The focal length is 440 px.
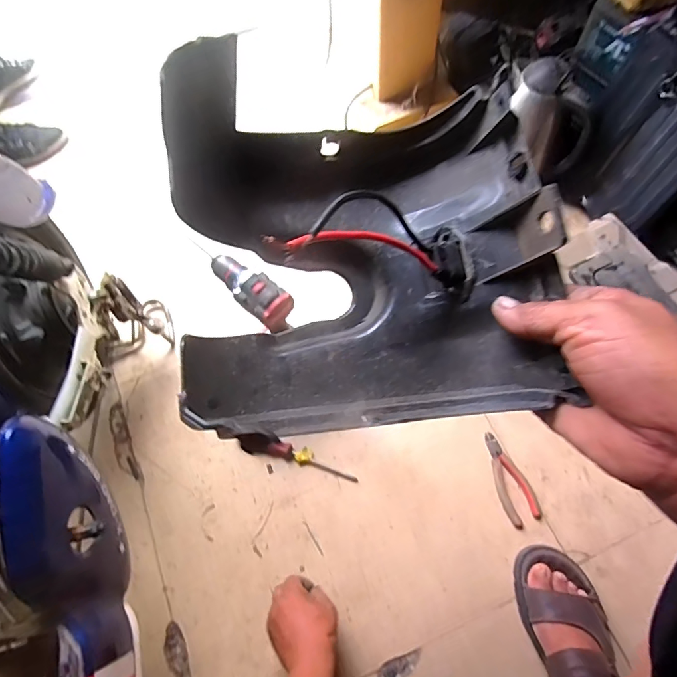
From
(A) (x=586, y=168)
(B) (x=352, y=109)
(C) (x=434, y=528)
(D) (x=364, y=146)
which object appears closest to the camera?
(D) (x=364, y=146)

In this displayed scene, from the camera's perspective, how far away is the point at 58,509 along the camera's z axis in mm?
459

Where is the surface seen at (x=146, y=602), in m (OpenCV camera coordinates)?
(-0.298, 0.412, 0.693)

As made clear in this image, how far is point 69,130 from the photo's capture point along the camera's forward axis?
46.42 inches

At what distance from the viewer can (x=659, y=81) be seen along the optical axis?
2.390ft

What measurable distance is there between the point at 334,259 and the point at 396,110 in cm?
85.3

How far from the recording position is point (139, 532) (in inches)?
29.03

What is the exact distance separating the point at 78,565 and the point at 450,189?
50.4 cm

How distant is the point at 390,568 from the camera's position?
2.264 ft

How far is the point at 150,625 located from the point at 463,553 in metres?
0.497

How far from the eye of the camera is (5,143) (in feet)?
3.538

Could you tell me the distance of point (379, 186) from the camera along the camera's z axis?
338 millimetres

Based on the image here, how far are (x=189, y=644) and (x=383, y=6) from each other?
116.8 centimetres

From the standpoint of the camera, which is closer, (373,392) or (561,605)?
(373,392)

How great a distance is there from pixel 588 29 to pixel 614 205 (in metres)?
0.326

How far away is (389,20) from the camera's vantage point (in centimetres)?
89.4

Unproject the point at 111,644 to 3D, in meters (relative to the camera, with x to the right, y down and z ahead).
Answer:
(-0.246, 0.334, 0.485)

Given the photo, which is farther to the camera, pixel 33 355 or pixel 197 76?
pixel 33 355

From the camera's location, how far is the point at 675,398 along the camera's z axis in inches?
7.29

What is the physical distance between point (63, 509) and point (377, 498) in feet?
1.476

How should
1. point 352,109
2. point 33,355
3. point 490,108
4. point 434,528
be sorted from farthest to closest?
point 352,109, point 434,528, point 33,355, point 490,108

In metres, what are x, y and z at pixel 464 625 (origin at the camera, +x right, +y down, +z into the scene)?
(0.192, 0.436, 0.657)

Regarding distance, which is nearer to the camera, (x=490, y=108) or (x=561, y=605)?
(x=490, y=108)
